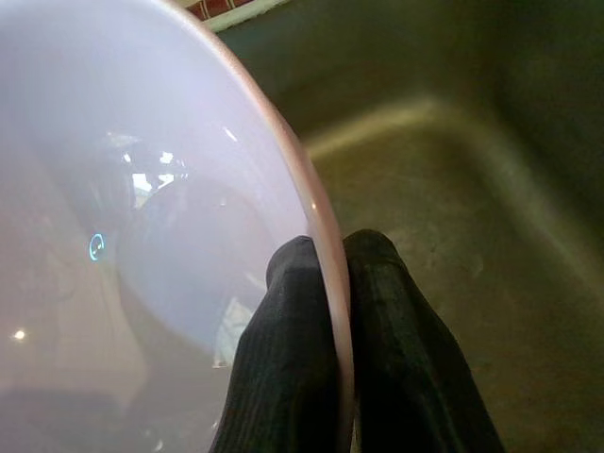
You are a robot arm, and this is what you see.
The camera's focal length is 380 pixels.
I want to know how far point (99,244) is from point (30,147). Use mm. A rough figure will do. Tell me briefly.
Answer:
Straight-line distance, point (99,244) to point (30,147): 37 mm.
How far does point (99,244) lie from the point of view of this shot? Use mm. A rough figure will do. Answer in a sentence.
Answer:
From the viewpoint of this photo, point (99,244) is 132 mm away.
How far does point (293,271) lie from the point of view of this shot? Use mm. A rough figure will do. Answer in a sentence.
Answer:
Relative to the camera, point (293,271) sits at a depth of 70 mm.
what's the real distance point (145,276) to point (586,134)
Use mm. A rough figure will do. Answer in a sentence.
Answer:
Taking depth into account, point (145,276) and point (586,134) are 226 mm apart.
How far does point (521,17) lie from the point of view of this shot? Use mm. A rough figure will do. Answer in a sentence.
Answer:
From the lens, point (521,17) is about 218 mm away.
